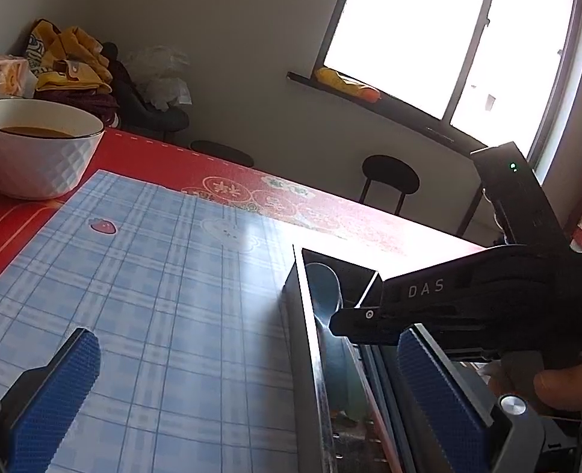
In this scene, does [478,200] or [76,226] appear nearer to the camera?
[76,226]

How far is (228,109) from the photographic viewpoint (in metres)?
1.263

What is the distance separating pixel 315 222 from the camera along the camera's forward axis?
534 millimetres

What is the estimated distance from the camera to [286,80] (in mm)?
1260

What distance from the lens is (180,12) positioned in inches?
42.66

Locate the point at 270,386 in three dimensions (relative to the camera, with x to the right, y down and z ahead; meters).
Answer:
(-0.011, 0.098, 0.227)

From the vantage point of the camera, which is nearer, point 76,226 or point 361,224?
point 76,226

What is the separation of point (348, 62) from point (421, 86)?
36.7 centimetres

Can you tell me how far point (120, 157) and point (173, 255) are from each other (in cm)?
24.2

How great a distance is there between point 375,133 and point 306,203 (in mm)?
932

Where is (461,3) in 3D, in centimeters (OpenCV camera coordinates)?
(83.0, -105.3, 133.6)

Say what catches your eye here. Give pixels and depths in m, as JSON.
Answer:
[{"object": "blue spoon", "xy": [325, 283], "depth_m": 0.313}, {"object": "blue plaid mat", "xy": [153, 304], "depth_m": 0.252}, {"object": "white bowl", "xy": [39, 151], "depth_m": 0.260}, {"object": "steel utensil tray", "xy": [313, 401], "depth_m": 0.187}]

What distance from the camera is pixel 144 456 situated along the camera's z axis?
148 millimetres

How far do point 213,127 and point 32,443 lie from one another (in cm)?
131.7

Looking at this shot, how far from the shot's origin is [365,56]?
1396 mm

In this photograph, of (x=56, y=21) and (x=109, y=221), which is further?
(x=56, y=21)

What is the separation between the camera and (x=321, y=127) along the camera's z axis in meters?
1.357

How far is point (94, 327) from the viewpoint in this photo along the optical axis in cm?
20.7
